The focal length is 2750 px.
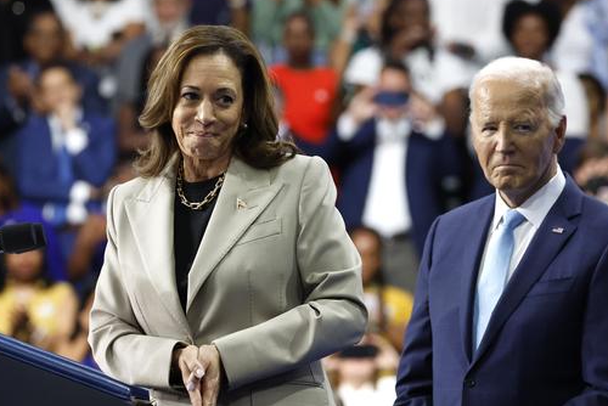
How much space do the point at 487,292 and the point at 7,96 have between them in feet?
36.5

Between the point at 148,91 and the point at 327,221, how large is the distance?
513mm

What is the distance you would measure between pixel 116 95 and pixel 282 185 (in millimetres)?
10489

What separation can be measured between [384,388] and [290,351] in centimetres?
841

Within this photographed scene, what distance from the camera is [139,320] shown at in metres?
5.50

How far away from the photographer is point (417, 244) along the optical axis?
14.5 m

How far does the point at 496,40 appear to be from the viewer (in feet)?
50.7

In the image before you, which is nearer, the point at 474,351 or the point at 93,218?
the point at 474,351

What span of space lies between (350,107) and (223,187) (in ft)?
31.7

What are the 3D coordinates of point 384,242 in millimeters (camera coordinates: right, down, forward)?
(428, 209, 14575)

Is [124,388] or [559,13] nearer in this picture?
[124,388]

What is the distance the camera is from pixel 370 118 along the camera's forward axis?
588 inches

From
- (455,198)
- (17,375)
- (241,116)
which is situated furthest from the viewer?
(455,198)

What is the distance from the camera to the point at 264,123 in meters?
5.62

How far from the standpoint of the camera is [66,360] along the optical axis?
475 centimetres

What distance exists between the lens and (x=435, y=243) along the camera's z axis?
578 centimetres

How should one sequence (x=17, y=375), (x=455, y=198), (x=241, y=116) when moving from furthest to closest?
(x=455, y=198) > (x=241, y=116) > (x=17, y=375)

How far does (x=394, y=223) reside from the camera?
1465 cm

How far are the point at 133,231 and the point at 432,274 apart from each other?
630 millimetres

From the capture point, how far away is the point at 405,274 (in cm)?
1444

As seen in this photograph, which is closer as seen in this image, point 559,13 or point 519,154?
point 519,154

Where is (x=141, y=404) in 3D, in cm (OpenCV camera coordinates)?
(-31, 38, 523)

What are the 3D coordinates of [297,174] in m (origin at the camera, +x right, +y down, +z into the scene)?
(-0.01, -0.06, 5.57)
